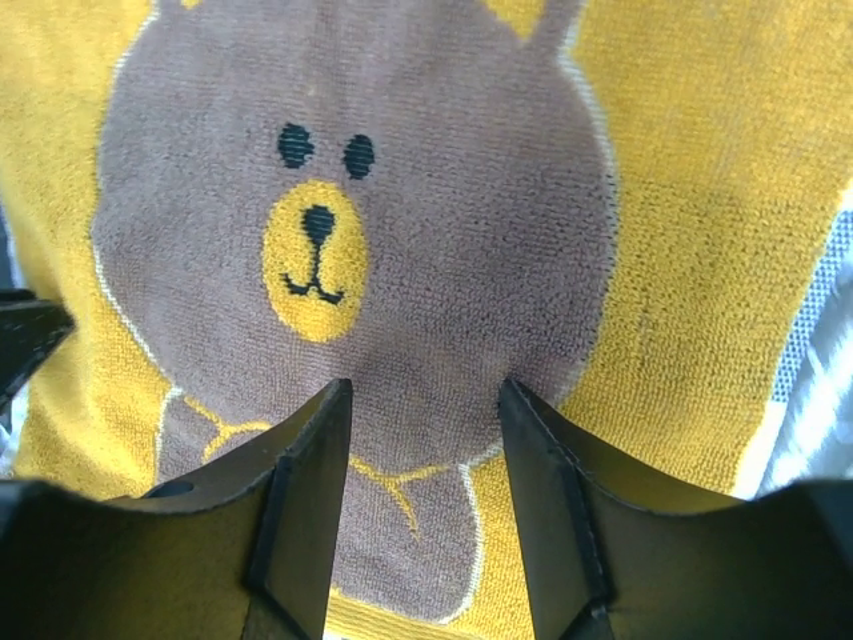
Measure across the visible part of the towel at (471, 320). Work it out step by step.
Real size ≈ 21.5 cm
Endpoints: (75, 320), (791, 320)
Size in the image = 791 − 75 = 716 px
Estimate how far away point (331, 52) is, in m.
0.135
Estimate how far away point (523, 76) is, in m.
0.122
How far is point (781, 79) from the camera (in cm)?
11.0
